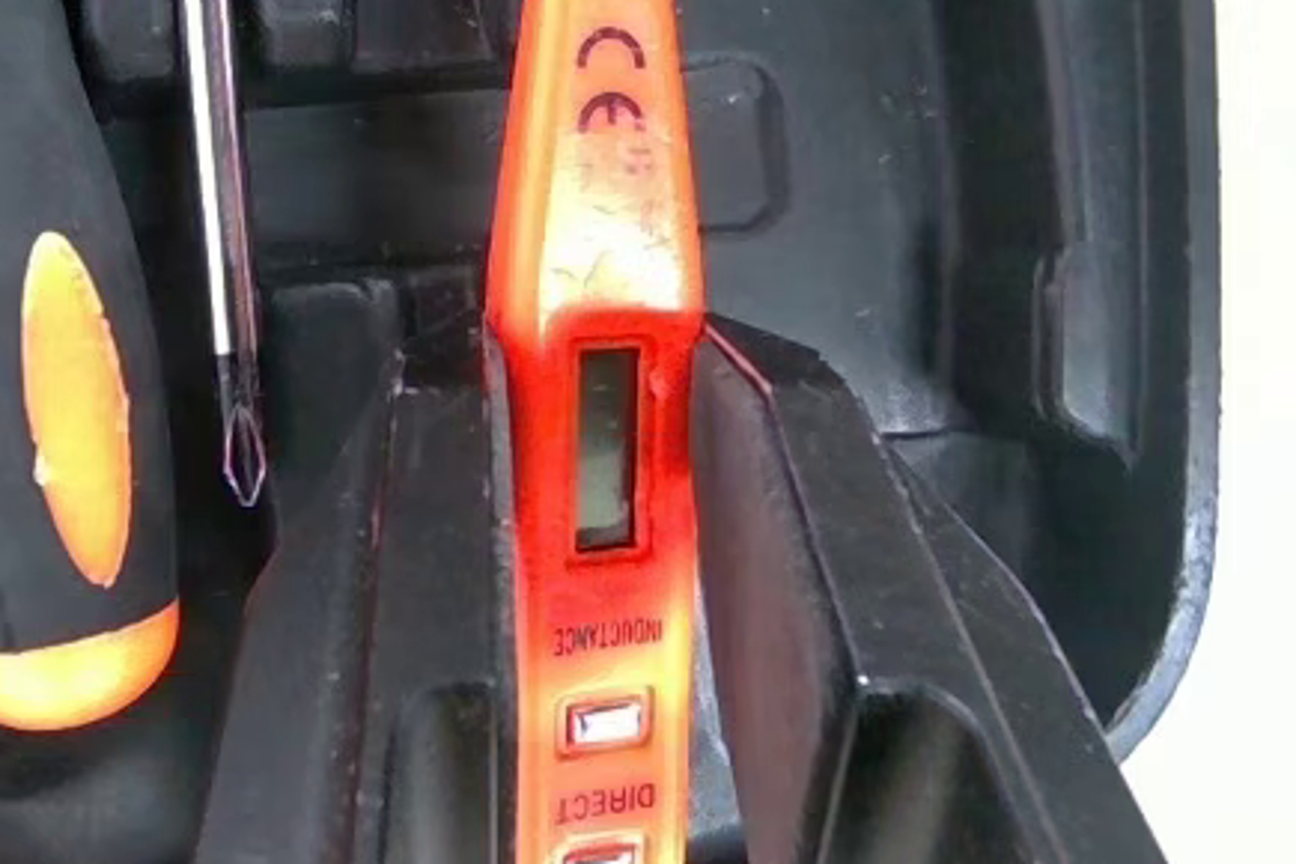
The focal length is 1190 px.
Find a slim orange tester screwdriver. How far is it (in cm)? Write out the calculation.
Position in the image: (594, 171)
Endpoints: (490, 262), (701, 262)
Apparent size = 701 - 490 = 211 px
Real size ≈ 1.7 cm
Depth = focal length · real size / apparent size = 1190 · 1.7 / 211 = 9.6 cm
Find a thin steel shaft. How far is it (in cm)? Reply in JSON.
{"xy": [210, 114], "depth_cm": 10.9}
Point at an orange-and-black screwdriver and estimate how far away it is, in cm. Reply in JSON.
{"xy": [10, 350], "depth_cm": 10.1}
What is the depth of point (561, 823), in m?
0.10
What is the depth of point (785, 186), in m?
0.13
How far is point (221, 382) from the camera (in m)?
0.11
